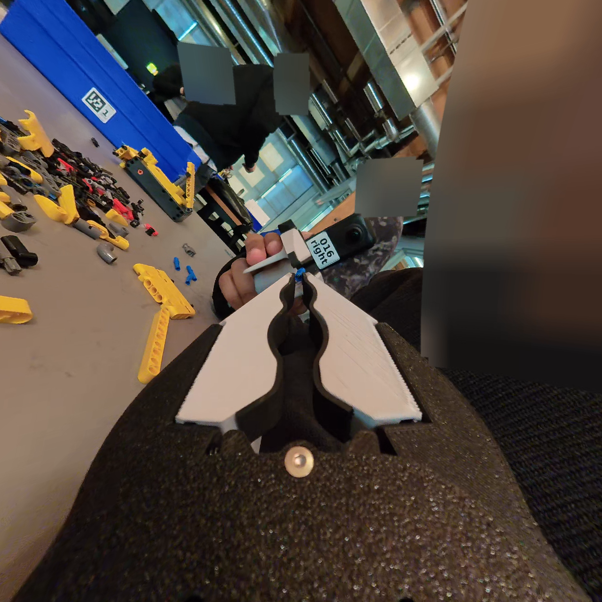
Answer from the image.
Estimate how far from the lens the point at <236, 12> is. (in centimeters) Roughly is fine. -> 396 centimeters
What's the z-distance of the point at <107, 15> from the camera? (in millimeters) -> 1476 millimeters
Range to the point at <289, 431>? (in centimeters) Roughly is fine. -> 20 centimeters
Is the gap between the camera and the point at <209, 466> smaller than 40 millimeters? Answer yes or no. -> no
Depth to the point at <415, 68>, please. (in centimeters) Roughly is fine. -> 221 centimeters
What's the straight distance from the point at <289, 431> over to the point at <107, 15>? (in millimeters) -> 2455 millimeters
